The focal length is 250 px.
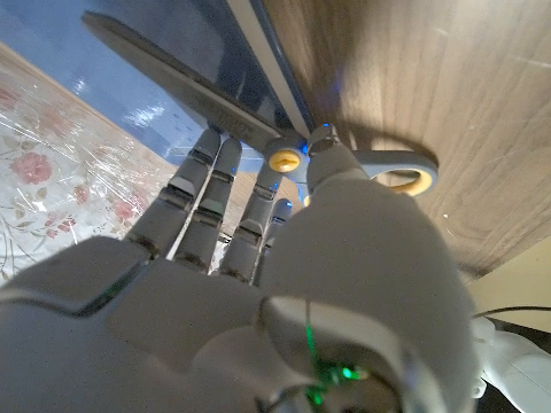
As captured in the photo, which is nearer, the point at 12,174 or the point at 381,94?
the point at 381,94

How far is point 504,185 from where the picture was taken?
166mm

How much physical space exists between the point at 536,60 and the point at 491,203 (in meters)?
0.117

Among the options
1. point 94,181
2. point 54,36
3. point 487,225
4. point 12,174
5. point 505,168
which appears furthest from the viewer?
point 94,181

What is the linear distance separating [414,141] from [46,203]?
66.6 centimetres

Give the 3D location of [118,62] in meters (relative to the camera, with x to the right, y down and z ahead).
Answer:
(-0.084, -0.071, 0.131)

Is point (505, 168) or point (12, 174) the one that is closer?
point (505, 168)

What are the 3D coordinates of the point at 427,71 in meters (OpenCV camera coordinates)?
(0.061, -0.051, 0.112)

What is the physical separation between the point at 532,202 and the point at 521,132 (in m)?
0.073

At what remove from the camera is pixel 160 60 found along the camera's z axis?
0.113 m

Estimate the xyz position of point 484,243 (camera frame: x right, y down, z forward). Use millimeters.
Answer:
(192, 33, 254)

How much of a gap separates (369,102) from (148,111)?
13.8cm

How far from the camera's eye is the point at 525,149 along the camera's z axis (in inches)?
5.35

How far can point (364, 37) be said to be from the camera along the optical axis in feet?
0.347

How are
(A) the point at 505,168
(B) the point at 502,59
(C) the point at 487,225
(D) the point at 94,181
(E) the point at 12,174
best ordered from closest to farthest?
(B) the point at 502,59 → (A) the point at 505,168 → (C) the point at 487,225 → (E) the point at 12,174 → (D) the point at 94,181

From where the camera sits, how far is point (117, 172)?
500 mm

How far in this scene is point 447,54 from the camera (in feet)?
0.340

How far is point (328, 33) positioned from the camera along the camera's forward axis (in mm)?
108

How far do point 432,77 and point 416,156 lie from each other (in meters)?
0.050

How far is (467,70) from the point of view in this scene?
4.21 inches

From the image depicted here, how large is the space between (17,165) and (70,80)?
0.473m

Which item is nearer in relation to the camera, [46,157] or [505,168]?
[505,168]

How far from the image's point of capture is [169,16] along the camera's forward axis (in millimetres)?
98
